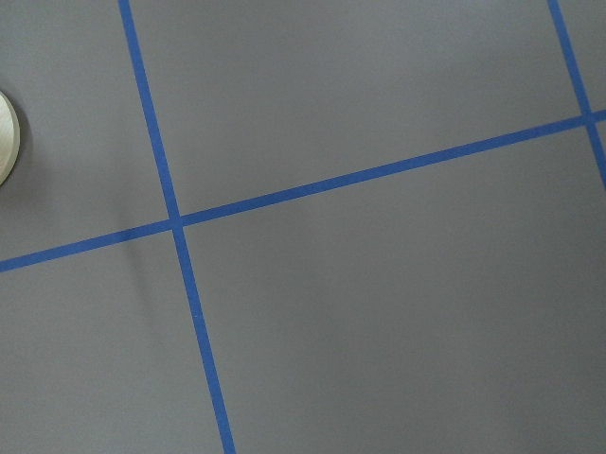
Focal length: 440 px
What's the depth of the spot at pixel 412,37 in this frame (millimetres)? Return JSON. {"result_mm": 419}
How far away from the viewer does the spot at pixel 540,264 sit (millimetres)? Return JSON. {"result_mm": 405}
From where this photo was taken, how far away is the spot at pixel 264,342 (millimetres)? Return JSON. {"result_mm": 399}
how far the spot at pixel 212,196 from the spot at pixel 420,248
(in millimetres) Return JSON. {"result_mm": 198}
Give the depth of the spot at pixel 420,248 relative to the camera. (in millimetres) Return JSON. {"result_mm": 406}
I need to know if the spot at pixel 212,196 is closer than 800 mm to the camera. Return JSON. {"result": true}
